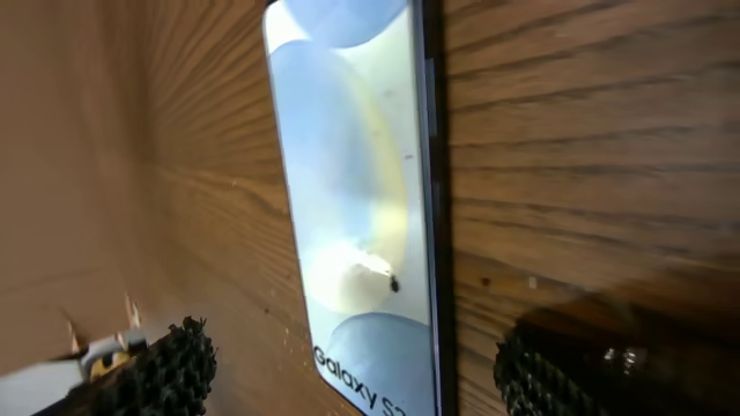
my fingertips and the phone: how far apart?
0.078 m
